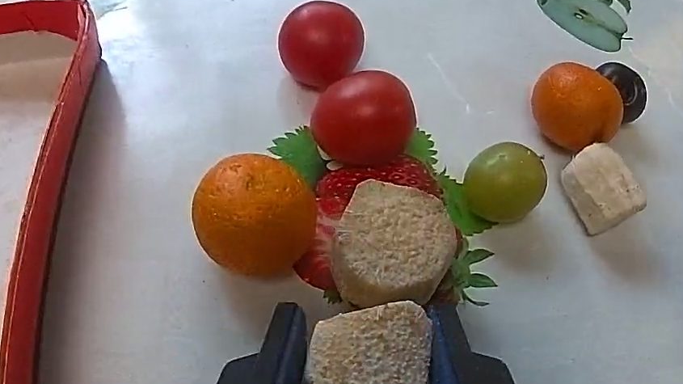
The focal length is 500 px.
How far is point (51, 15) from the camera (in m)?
0.164
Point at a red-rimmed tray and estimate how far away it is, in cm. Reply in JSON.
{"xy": [8, 57], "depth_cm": 17.3}
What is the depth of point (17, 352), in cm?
9.8
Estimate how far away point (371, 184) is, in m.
0.133
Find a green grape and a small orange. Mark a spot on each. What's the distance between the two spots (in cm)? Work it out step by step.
Green grape: at (507, 174), depth: about 15.1 cm
Small orange: at (250, 207), depth: about 12.5 cm
Offset across the image: about 7.4 cm
Depth offset = 15.1 - 12.5 = 2.6 cm
Distance = sqrt(offset across the image^2 + depth offset^2) = sqrt(7.4^2 + 2.6^2) = 7.8 cm
